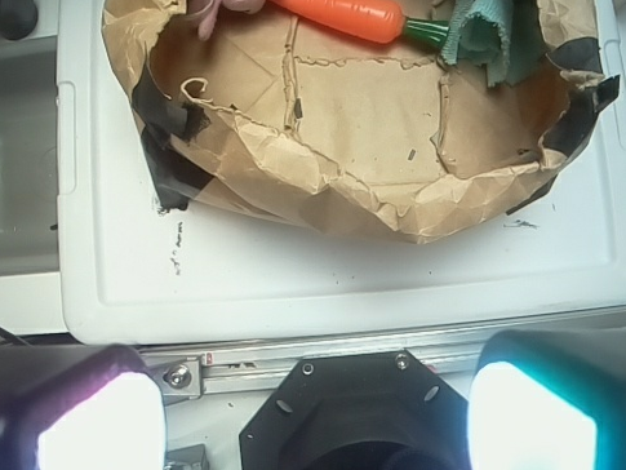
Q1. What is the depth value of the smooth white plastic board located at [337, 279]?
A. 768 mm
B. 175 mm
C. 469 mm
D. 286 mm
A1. D

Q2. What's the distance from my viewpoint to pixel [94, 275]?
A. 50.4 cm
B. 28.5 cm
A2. B

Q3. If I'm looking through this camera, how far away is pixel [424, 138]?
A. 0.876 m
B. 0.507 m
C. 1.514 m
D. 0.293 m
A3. D

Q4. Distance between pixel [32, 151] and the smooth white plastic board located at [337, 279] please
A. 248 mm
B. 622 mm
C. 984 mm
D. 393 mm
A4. A

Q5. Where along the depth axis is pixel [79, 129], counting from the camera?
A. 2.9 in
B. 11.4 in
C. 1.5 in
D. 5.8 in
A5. B

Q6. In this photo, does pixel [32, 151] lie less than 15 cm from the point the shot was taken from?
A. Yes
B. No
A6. B

